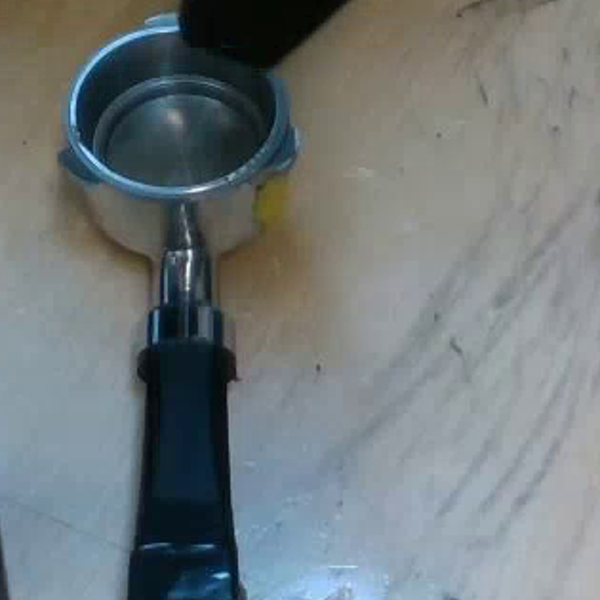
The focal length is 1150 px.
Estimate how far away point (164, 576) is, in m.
0.27
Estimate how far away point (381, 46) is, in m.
0.36
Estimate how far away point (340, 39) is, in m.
0.36
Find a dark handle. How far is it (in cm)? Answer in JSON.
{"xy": [181, 562], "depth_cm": 26.7}
